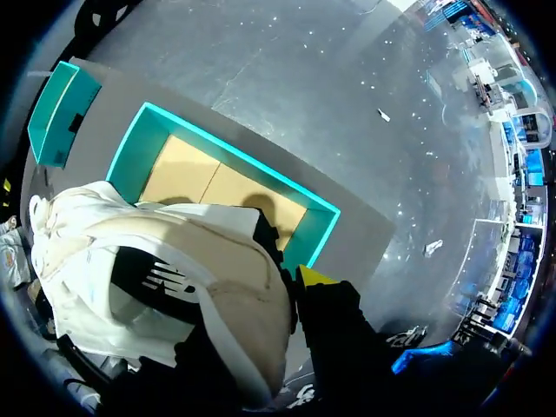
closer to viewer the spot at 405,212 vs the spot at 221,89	the spot at 221,89
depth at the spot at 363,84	1.30 m
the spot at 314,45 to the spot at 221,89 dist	0.95 m
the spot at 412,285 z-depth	1.50 m
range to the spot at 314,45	1.21 m
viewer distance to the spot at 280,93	1.18 m
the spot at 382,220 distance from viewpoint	0.46 m
